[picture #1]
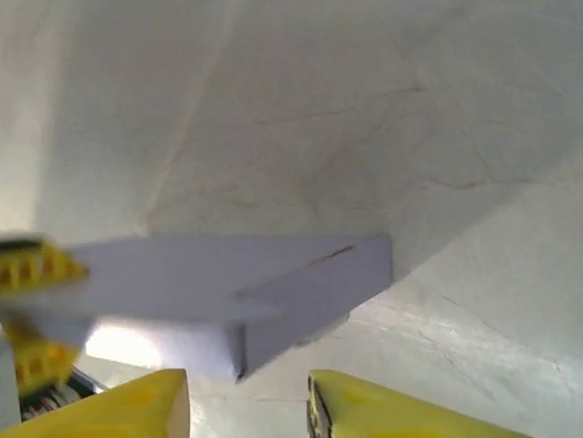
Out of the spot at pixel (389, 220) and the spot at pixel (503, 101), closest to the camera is the spot at pixel (503, 101).
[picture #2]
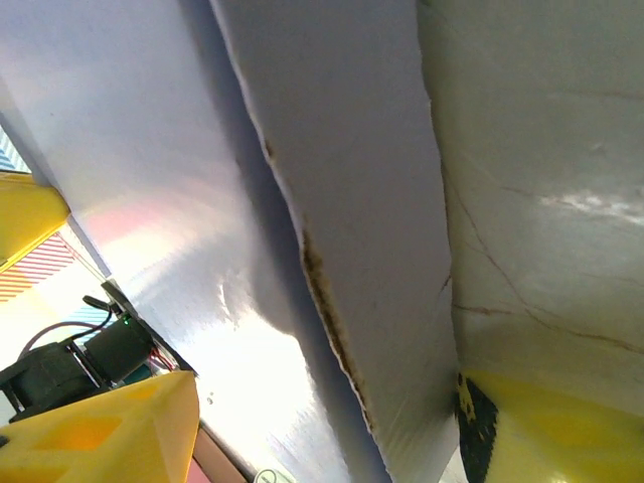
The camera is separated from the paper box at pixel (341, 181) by 5.8 centimeters.
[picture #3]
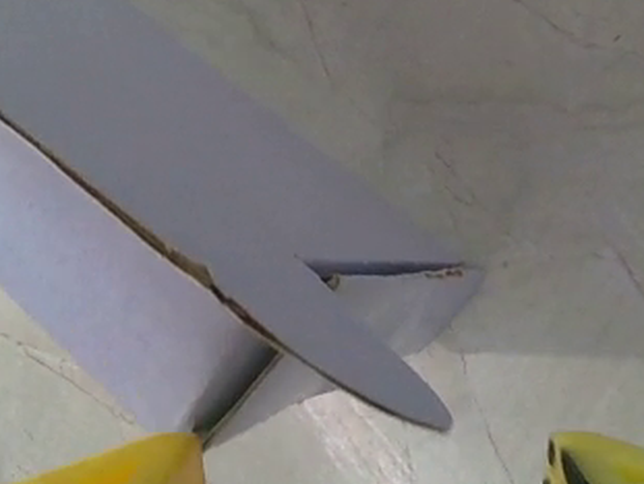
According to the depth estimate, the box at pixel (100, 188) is 10.9 centimeters from the camera.
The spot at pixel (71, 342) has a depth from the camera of 11.5 centimeters.
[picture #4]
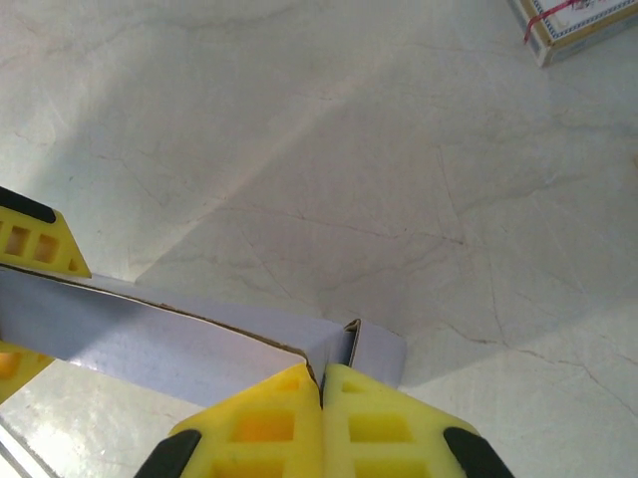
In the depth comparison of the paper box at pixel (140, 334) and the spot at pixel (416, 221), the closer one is the paper box at pixel (140, 334).
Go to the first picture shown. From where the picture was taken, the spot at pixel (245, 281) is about 22.7 centimeters away.
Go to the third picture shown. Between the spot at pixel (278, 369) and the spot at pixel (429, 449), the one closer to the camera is the spot at pixel (278, 369).
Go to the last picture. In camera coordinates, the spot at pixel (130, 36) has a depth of 32.7 centimeters.
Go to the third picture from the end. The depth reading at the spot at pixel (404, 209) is 6.7 centimeters.
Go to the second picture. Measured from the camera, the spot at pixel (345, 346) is 6.9 centimeters away.
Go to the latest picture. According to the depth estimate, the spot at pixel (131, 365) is 11.7 centimeters from the camera.
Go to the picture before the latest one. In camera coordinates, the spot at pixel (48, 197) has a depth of 11.3 centimeters.
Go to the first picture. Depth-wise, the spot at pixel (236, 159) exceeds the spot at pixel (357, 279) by 7.5 centimeters.
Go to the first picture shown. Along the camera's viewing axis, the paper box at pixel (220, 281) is 23.3 centimeters out.
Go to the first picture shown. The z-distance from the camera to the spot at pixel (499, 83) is 24.2 centimeters.
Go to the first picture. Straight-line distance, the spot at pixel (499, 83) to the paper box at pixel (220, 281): 15.6 centimeters.
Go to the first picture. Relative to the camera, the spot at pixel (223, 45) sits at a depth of 32.1 centimeters.
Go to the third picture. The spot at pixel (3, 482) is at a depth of 29.5 centimeters.
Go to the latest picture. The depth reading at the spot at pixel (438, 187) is 22.5 centimeters.
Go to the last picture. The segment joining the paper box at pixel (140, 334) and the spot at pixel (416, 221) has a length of 16.3 centimeters.
